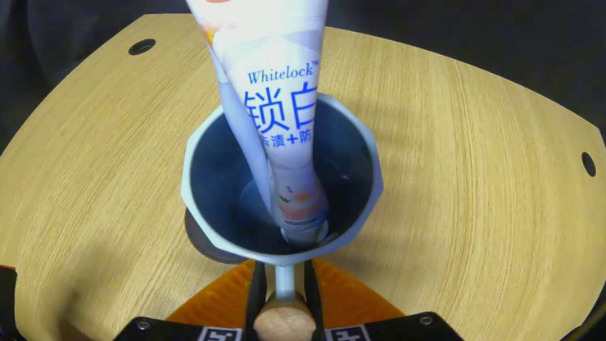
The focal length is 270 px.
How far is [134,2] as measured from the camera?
1.175 feet

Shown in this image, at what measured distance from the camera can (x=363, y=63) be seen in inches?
11.68

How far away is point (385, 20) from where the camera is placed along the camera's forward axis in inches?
11.81

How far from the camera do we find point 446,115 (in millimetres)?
255

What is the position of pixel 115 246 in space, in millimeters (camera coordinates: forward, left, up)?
(172, 154, -78)

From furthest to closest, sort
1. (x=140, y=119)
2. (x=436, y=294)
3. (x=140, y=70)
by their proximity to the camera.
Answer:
1. (x=140, y=70)
2. (x=140, y=119)
3. (x=436, y=294)

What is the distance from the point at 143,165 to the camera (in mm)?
214

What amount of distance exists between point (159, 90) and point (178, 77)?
0.105 feet

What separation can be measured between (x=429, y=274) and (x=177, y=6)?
0.588 meters

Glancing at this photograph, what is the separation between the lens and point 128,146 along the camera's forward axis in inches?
8.80

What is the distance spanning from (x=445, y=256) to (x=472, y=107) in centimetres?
20.5

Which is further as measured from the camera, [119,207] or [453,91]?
[453,91]

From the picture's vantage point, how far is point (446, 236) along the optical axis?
187mm

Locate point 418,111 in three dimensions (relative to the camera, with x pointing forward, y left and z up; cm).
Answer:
(25.7, -12.6, 6.9)

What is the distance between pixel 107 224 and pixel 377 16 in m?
0.425

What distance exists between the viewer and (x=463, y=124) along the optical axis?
0.818ft

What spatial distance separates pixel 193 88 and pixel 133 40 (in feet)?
0.784

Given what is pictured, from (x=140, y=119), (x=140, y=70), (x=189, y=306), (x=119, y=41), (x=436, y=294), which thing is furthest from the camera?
(x=119, y=41)

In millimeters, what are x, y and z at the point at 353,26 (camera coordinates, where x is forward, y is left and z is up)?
(330, -80, 238)

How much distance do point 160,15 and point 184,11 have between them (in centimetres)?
6.1

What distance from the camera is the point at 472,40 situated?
0.269 metres

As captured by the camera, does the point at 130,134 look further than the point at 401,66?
No
